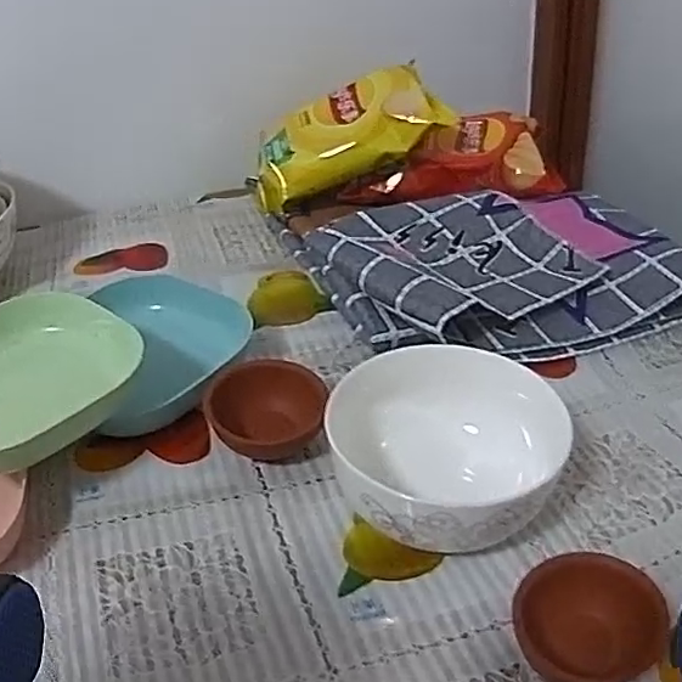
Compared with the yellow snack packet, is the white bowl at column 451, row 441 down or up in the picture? Down.
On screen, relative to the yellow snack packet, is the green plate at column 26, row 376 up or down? Down.
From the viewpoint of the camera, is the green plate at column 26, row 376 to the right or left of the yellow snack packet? Left.
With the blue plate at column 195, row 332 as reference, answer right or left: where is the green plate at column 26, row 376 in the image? Left.
